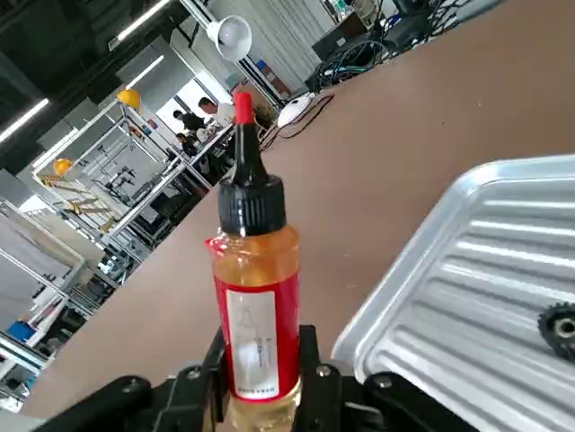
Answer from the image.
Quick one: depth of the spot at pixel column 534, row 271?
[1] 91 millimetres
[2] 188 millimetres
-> [2]
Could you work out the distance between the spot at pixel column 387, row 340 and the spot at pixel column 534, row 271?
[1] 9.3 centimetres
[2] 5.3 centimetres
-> [1]
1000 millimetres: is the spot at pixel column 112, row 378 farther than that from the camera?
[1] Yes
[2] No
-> [2]
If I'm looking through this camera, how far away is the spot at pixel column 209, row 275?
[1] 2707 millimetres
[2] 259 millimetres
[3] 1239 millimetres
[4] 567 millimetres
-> [4]
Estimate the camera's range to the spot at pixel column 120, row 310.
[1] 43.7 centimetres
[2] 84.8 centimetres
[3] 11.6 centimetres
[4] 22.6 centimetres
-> [2]
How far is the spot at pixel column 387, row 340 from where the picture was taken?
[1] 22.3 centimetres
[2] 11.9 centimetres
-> [1]
